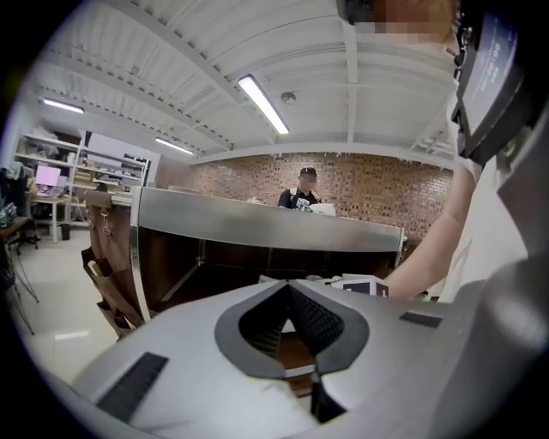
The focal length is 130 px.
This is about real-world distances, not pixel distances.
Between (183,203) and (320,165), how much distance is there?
246.6 centimetres

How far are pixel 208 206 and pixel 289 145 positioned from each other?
2.778m

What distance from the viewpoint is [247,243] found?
232mm

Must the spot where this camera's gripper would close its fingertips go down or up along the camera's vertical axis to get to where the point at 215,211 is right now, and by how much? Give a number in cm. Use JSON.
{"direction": "up", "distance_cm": 6.5}

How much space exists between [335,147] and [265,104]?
4.889ft

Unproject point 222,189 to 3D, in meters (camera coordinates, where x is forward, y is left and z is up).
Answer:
(3.068, 1.435, 0.709)

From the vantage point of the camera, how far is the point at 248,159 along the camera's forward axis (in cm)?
287.3

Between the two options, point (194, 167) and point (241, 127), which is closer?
point (241, 127)

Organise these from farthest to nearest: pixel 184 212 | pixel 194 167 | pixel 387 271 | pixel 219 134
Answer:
pixel 194 167, pixel 219 134, pixel 387 271, pixel 184 212

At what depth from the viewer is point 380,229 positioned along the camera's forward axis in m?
0.297

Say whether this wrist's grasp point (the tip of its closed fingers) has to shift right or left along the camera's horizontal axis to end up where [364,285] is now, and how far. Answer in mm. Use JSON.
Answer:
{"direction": "right", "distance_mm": 120}

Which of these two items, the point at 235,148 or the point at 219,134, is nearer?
the point at 219,134

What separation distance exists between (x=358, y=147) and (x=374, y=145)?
0.320 metres

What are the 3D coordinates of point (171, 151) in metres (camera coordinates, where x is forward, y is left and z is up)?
(3.155, 3.469, 2.139)

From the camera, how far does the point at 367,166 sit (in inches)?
75.88

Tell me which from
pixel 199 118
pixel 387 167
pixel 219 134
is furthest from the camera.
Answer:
pixel 219 134

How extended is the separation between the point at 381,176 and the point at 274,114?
196.9cm

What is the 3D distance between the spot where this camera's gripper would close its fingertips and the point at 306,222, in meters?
0.154

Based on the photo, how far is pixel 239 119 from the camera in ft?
6.911

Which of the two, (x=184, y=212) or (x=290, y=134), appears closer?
(x=184, y=212)

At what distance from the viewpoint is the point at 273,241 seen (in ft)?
0.792

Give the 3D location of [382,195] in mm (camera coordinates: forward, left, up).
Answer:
(1822, -1713, 370)

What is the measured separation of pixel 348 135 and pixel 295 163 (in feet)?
3.672

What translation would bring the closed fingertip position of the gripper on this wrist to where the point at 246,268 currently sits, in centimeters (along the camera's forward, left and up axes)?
(50.7, 17.4, -20.4)

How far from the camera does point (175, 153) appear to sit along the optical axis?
3400 millimetres

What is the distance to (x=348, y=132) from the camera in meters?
1.821

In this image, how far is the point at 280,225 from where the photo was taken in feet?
0.791
